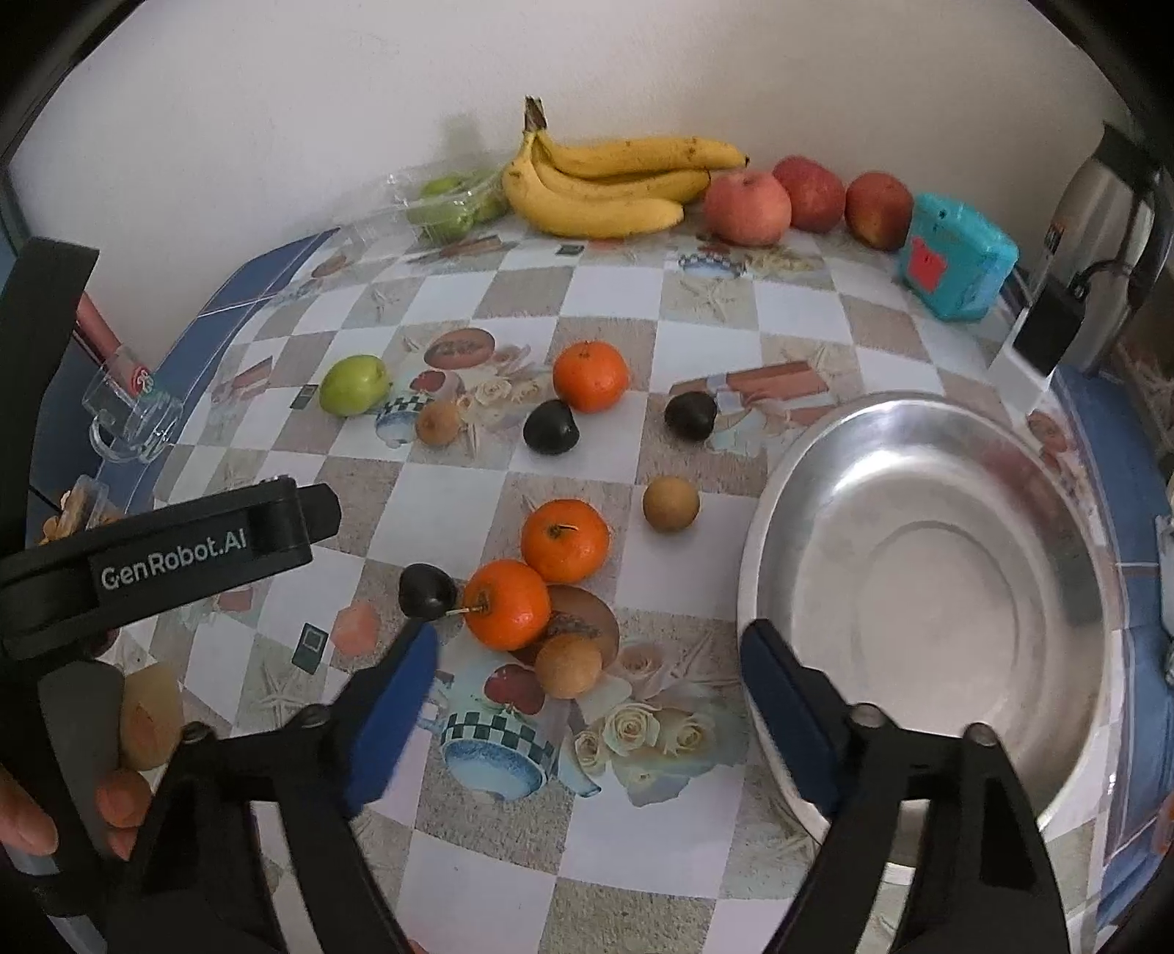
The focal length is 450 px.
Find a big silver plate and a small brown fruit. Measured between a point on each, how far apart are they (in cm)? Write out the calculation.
Big silver plate: pixel (919, 561), depth ≈ 18.0 cm
Small brown fruit: pixel (670, 498), depth ≈ 19.2 cm
Offset across the image ≈ 13.5 cm
Depth offset = 19.2 - 18.0 = 1.2 cm
Straight-line distance = sqrt(offset across the image^2 + depth offset^2) = sqrt(13.5^2 + 1.2^2) = 13.6 cm
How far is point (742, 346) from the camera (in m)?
0.257
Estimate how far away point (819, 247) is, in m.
0.309
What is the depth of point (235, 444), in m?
0.289
